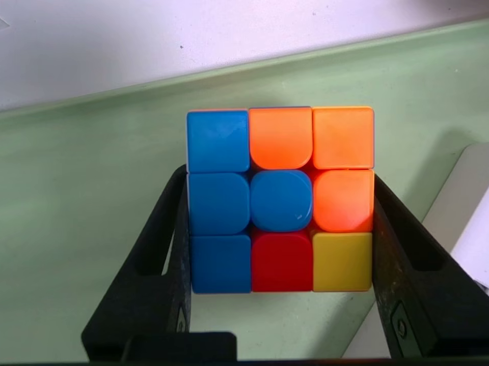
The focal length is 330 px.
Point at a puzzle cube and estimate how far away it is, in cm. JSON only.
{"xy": [280, 199], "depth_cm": 11.3}
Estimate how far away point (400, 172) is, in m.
0.163
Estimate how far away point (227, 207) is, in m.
0.114
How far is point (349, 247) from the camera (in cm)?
11.3
